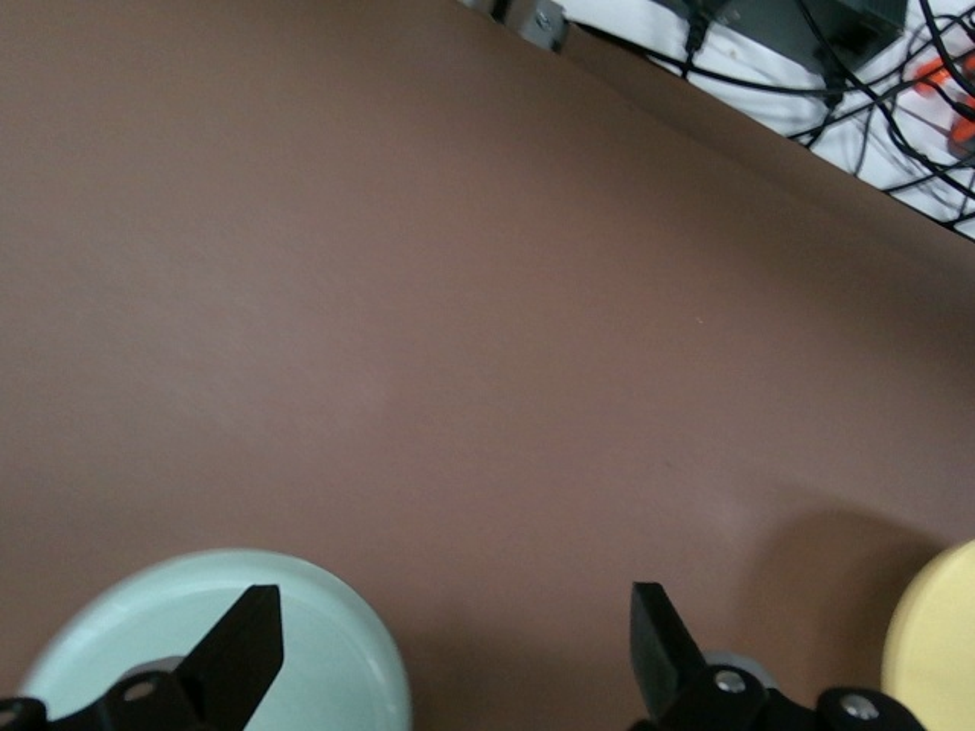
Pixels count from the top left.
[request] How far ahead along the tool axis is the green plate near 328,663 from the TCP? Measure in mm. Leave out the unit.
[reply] 115
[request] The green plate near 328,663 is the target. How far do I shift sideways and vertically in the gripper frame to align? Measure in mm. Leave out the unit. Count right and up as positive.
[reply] -70, -91
